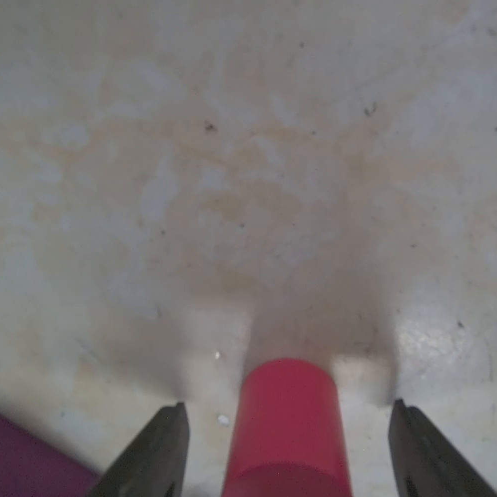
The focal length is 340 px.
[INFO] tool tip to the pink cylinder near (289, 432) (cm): 3
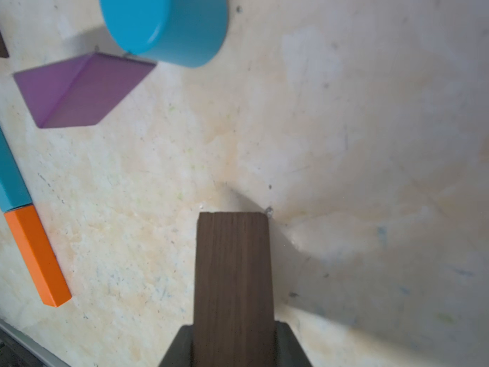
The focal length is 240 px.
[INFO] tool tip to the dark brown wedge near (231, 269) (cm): 3
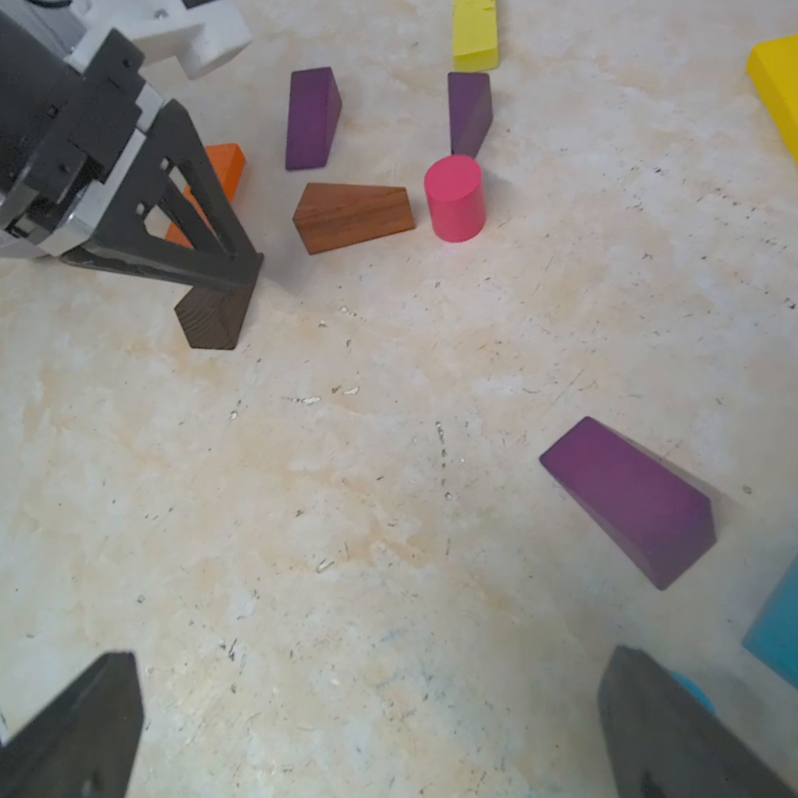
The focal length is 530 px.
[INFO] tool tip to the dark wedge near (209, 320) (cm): 22
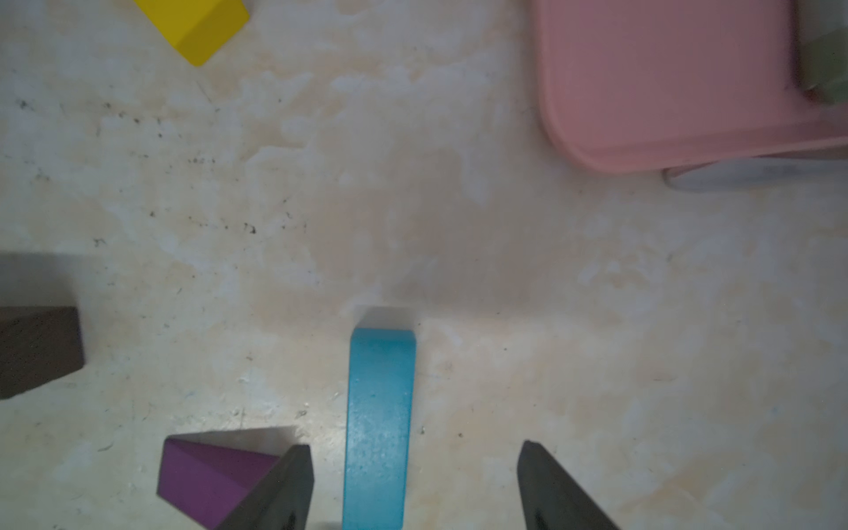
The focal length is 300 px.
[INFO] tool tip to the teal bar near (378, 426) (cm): 5
